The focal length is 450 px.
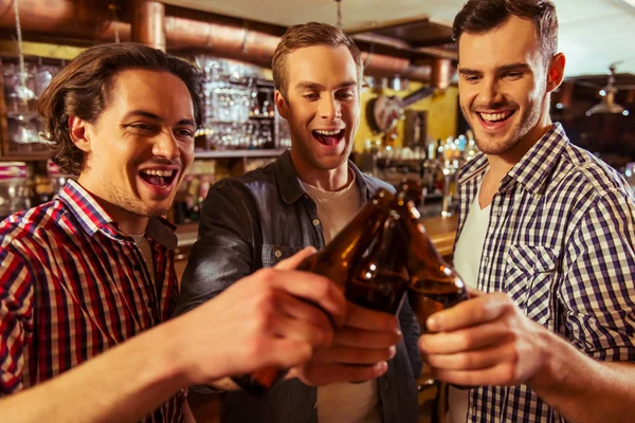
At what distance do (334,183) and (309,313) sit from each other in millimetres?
970

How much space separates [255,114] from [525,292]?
420 centimetres

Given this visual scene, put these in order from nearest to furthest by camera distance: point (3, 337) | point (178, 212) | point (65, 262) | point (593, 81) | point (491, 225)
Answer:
1. point (3, 337)
2. point (65, 262)
3. point (491, 225)
4. point (178, 212)
5. point (593, 81)

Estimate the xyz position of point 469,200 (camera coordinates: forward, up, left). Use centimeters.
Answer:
(169, 4, -57)

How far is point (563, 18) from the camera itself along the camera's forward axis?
4246 millimetres

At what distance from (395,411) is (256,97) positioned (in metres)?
4.28

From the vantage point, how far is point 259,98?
5.18m

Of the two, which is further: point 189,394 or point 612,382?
point 189,394

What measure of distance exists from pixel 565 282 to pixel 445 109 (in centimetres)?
736

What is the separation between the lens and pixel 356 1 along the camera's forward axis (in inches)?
153

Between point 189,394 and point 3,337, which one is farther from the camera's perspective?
point 189,394

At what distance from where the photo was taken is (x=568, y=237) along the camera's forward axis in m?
1.12

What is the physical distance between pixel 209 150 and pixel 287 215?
136 inches

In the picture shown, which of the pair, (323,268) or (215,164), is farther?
(215,164)

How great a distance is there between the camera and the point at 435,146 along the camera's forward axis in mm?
6977

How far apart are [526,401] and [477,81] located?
0.94 meters

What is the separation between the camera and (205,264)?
113cm

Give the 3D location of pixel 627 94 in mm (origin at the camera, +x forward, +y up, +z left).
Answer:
(9312, 2410, -6380)

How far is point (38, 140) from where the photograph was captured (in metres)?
3.62

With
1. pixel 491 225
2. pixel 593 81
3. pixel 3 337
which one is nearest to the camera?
pixel 3 337

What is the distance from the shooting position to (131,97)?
1184 millimetres

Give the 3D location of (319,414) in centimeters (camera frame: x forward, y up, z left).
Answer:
(125, -56, 0)

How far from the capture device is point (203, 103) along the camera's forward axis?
4.42 meters
